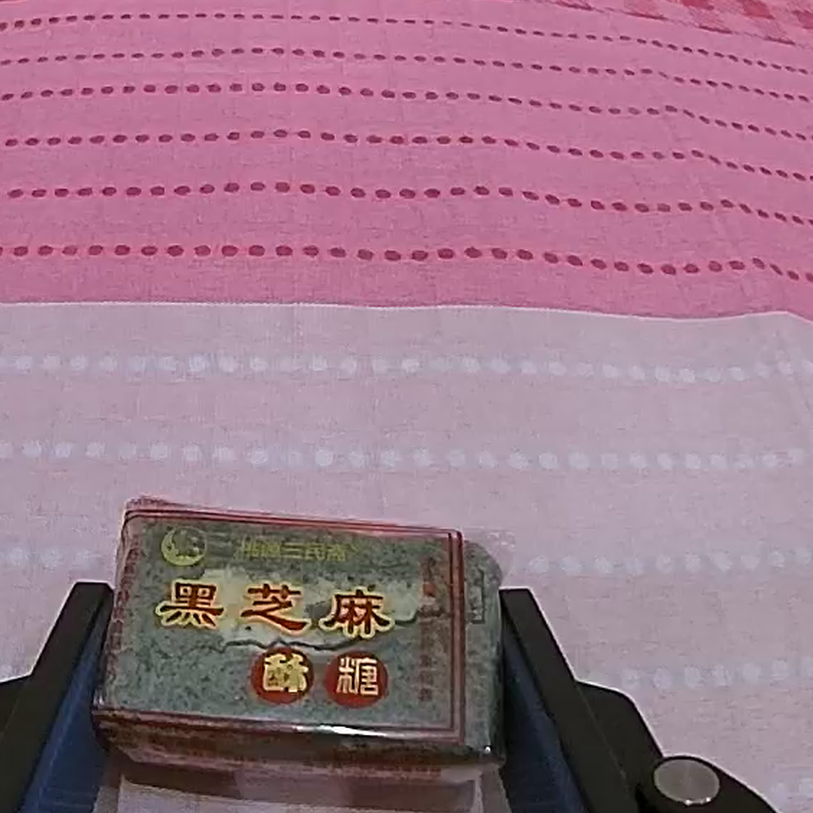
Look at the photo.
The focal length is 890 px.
From one end to the other, the dark black-sesame candy pack near (304, 634) is roughly 4.6 centimeters.
